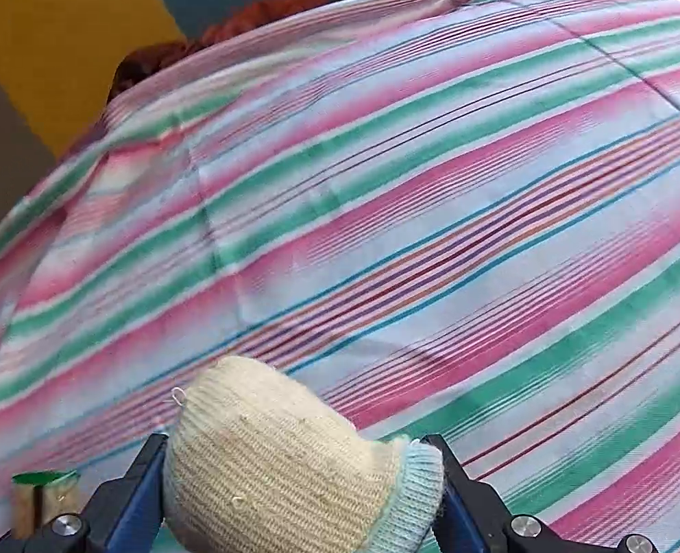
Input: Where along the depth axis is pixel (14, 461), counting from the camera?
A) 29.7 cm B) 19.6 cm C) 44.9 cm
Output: B)
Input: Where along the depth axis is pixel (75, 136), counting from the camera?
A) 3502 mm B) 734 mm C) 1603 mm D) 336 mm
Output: B)
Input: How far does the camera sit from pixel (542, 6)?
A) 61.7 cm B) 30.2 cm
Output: B)
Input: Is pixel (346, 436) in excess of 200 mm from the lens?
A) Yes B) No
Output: B)
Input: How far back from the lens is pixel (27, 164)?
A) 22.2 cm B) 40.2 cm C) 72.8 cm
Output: C)
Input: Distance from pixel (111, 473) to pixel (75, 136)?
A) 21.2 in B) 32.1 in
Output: B)
